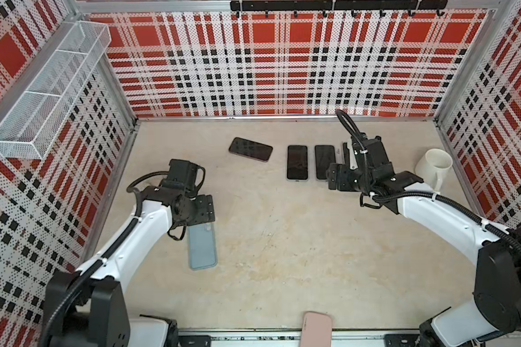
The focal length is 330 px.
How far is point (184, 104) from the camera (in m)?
1.241
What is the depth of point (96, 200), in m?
1.047
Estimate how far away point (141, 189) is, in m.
1.038
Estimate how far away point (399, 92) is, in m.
1.198
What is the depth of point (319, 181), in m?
1.048
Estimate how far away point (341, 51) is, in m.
1.073
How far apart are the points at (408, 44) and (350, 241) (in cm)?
64.5
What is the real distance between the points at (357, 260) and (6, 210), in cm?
84.3
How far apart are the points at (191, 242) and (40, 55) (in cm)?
60.6
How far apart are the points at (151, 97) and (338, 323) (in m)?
0.956
